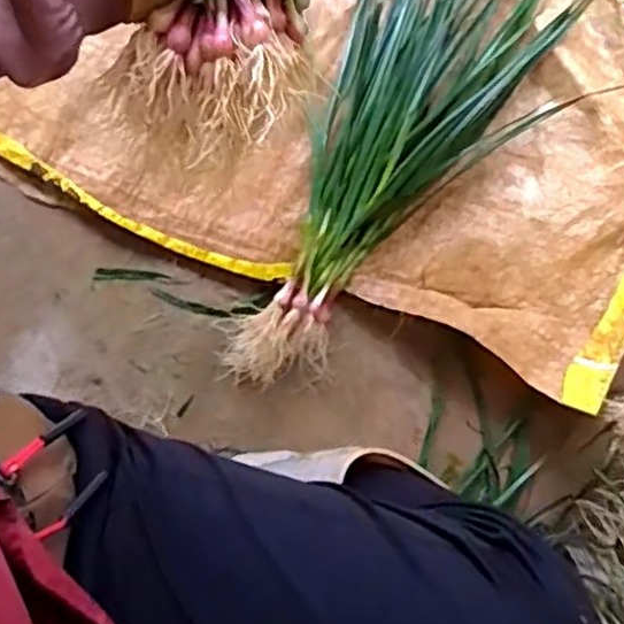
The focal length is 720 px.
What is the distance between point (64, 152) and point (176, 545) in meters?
0.535

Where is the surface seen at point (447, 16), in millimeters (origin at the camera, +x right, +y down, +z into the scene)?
(156, -339, 780)

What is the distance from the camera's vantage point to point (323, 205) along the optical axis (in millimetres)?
757

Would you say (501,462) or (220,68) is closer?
(220,68)

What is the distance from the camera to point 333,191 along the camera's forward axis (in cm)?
75.6

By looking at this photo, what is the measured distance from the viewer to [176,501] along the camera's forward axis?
41.3cm

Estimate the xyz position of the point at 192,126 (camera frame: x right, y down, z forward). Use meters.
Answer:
(-0.076, -0.120, 0.454)

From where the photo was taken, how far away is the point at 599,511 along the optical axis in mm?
696

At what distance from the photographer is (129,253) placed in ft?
2.618

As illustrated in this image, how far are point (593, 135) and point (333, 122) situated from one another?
0.282 meters

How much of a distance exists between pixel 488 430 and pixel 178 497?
42.2 cm

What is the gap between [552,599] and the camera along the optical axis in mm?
355

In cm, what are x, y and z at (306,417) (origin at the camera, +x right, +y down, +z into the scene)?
(-0.4, 10.6, 78.0)

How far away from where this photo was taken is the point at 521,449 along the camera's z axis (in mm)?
744

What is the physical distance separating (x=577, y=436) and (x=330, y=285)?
0.985 feet

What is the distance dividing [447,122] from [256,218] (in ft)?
0.756

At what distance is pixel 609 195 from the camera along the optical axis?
0.740 metres

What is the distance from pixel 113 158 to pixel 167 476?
46.1 centimetres

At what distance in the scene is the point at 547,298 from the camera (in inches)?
28.97

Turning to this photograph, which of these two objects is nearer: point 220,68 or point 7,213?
point 220,68

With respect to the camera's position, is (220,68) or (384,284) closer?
(220,68)
